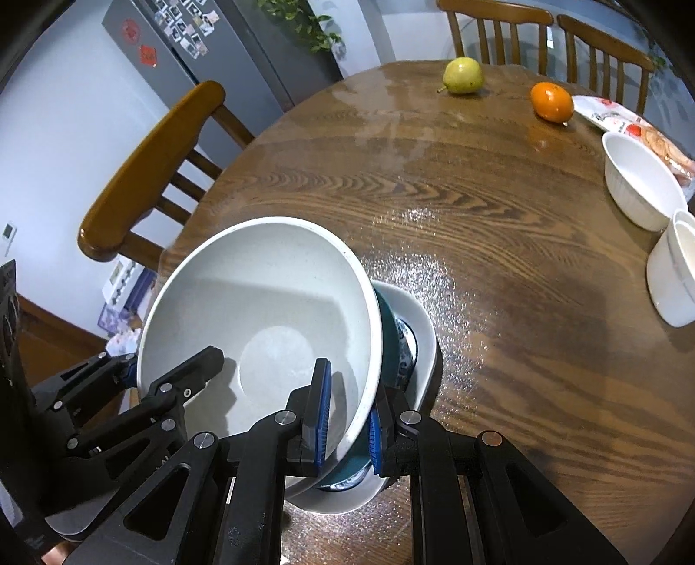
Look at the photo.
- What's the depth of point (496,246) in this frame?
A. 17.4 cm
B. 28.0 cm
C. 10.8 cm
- A.
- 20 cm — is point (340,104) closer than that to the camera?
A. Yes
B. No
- B.
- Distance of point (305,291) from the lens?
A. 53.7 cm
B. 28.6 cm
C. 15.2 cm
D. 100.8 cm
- C.
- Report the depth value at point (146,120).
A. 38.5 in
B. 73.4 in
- A.
